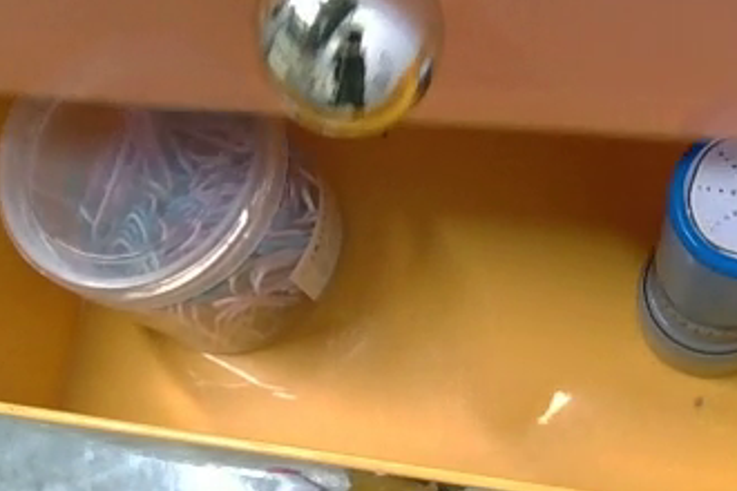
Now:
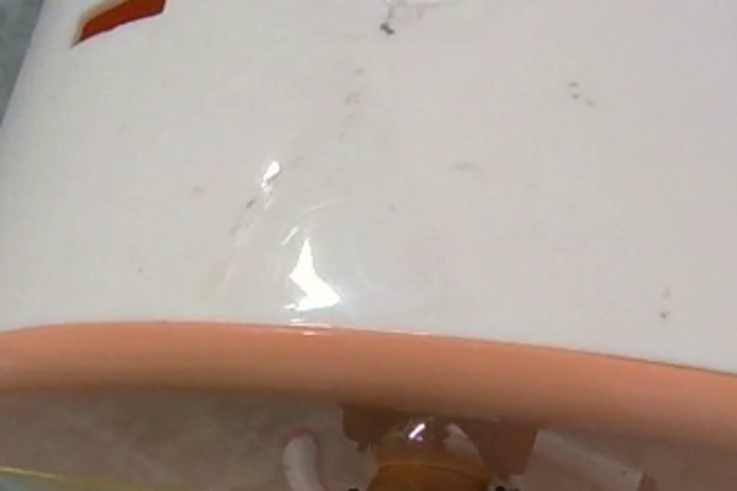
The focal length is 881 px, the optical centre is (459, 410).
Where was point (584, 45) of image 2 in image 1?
out of view
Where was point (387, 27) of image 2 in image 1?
out of view
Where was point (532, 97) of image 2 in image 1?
out of view
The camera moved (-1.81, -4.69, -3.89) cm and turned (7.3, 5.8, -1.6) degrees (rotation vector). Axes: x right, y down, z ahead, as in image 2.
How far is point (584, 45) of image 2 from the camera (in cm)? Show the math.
Same point in image 1: out of view, so can't triangulate
Depth ≈ 12.1 cm
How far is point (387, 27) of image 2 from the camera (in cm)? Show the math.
Same point in image 1: out of view, so can't triangulate
Depth ≈ 12.3 cm
